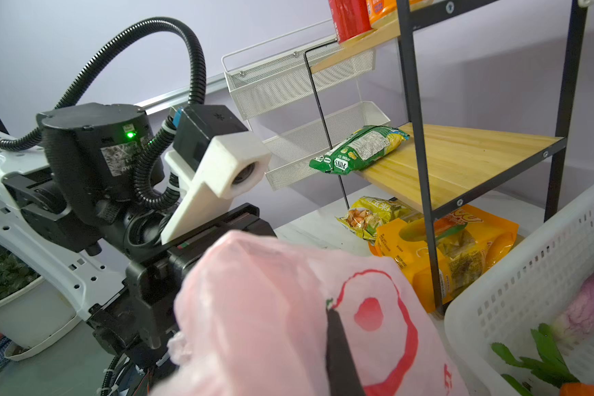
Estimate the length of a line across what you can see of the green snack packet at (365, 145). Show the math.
Real size ≈ 14.6 cm
Edges: (324, 172), (394, 128)
Apparent size = √((394 - 324)² + (172 - 128)²) = 83 px
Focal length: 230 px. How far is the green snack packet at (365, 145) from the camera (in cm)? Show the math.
Distance from the camera = focal length · real size / apparent size = 230 · 14.6 / 83 = 40.5 cm
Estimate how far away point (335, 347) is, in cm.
7.1
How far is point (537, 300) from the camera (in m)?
0.26
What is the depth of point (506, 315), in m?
0.24
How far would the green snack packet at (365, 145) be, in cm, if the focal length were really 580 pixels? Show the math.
Distance from the camera = focal length · real size / apparent size = 580 · 14.6 / 83 = 102.0 cm
